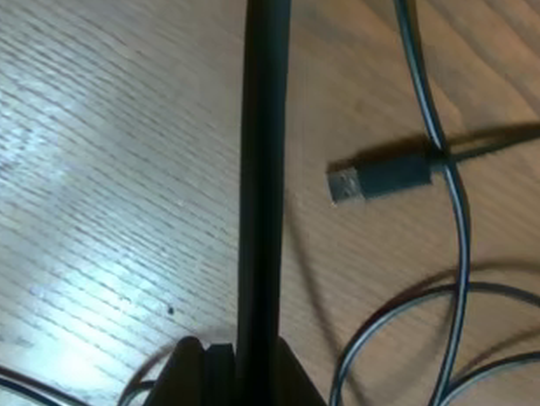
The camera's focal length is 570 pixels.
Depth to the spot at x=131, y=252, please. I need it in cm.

23.8 cm, roughly.

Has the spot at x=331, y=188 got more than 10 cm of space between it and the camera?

yes

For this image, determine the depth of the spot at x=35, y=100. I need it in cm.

About 20.5 cm from the camera.

